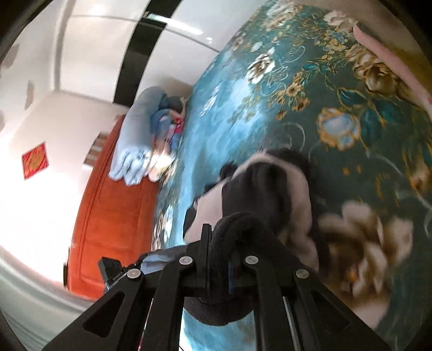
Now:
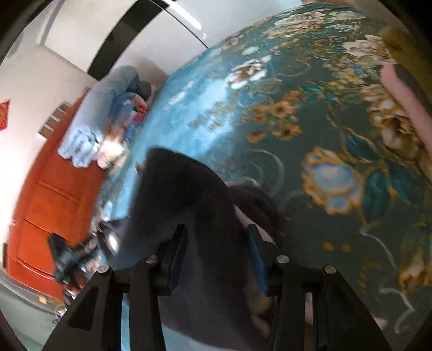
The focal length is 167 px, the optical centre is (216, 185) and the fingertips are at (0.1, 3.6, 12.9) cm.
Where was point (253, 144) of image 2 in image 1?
[280, 121]
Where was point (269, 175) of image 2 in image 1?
[296, 138]
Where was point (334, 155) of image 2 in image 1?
[336, 110]
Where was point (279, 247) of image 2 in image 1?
[314, 184]
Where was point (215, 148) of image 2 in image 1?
[254, 133]
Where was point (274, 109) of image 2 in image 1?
[288, 90]
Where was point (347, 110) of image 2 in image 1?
[338, 74]
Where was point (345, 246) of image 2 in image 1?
[358, 169]
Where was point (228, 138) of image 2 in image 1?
[262, 122]
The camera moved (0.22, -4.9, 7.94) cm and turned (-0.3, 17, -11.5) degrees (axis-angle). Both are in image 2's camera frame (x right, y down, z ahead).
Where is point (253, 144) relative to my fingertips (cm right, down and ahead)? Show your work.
Match in image 1: (280, 121)
Lens distortion: too large to triangulate
Depth ≈ 25.6 cm
Right of the camera ≈ 6.0 cm
Down from the camera ≈ -6.5 cm
From the fingertips = (right, down, depth) − fingertips = (6.0, -6.5, 25.6) − (0.1, 3.6, 12.9) = (5.9, -10.1, 12.7) cm
Between the fingers? no
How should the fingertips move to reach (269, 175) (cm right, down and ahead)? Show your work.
Match in image 1: (296, 138)
Lens distortion: too large to triangulate
Depth ≈ 21.4 cm
Right of the camera ≈ 7.1 cm
Down from the camera ≈ -1.3 cm
From the fingertips = (right, down, depth) − fingertips = (7.1, -1.3, 21.4) − (0.1, 3.6, 12.9) = (7.0, -4.9, 8.5) cm
Between the fingers? no
